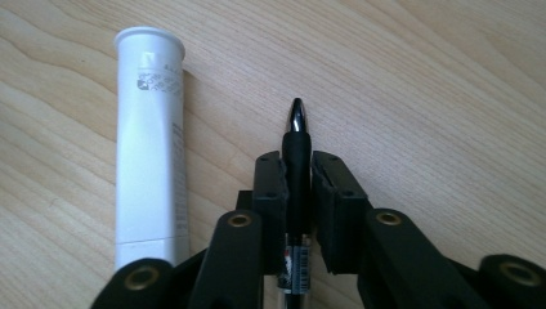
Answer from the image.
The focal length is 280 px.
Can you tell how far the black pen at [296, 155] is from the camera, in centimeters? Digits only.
9.0

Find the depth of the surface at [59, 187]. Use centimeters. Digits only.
11.3

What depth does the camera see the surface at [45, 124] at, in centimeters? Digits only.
12.1

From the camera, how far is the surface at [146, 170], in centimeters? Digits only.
9.4

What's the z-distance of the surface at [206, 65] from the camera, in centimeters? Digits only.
12.9

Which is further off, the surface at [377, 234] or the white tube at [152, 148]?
white tube at [152, 148]

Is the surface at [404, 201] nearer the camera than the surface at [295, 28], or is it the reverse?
surface at [404, 201]

